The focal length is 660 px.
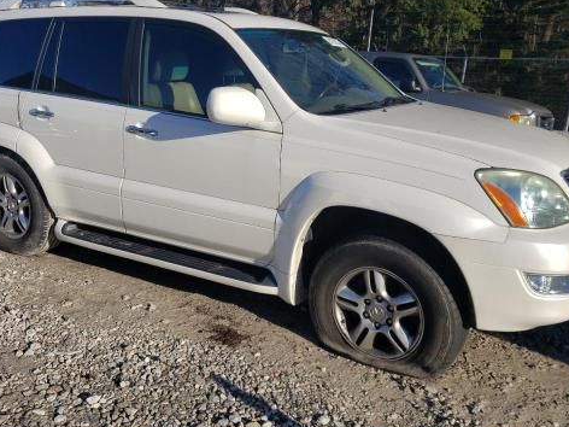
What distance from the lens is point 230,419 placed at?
126 inches

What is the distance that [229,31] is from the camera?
13.4 ft

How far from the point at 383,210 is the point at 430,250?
34 centimetres

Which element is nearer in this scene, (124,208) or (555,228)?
(555,228)

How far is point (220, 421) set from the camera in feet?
10.4

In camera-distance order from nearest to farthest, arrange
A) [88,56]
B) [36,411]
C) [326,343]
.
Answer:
[36,411], [326,343], [88,56]

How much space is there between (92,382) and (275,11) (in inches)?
922

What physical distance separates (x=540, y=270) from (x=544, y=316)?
263 millimetres

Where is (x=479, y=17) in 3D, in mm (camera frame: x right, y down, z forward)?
(6089, -6131, 20868)

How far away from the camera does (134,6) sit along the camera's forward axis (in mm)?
4526

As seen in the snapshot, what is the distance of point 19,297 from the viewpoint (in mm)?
4552

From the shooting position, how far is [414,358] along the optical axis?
11.8 ft

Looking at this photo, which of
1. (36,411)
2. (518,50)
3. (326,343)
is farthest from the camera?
(518,50)

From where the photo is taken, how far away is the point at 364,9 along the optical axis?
71.5 feet

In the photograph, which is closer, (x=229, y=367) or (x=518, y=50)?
(x=229, y=367)

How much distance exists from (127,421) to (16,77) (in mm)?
3053

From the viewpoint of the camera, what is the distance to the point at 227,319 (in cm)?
432

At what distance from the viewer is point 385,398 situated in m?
3.43

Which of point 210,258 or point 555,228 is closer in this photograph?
point 555,228

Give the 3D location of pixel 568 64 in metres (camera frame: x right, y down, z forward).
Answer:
(7.52, -3.95, 17.73)

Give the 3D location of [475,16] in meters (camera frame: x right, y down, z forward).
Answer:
(5.93, -6.12, 20.69)

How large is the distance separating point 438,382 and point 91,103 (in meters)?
2.89

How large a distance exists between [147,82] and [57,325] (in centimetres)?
166
